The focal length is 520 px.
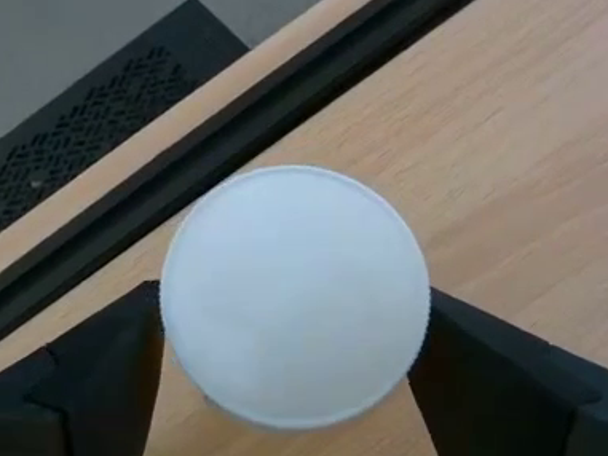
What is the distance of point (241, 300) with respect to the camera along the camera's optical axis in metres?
0.082

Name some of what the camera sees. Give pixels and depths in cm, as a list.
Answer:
- smooth round white cap (294, 295): 8.3 cm

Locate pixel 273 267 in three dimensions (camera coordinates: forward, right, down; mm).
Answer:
(84, -5, 6)

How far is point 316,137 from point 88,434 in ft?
0.415

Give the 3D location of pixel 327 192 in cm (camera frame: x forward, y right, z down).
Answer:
(8.8, 0.4, -0.6)

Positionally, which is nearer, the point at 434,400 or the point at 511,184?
the point at 434,400

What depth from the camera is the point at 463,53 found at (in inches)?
7.16

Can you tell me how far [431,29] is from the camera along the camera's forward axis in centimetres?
19.7

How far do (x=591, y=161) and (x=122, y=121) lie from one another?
17.92 inches

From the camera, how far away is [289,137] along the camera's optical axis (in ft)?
0.566

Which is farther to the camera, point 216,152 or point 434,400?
point 216,152

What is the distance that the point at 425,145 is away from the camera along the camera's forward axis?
17.1 cm

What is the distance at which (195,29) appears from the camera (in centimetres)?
55.4

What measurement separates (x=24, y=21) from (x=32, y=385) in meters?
1.491

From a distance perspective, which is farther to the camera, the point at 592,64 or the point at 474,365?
the point at 592,64

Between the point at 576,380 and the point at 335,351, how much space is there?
31mm

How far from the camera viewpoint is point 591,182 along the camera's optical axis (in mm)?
167

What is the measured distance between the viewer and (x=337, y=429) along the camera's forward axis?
144 millimetres
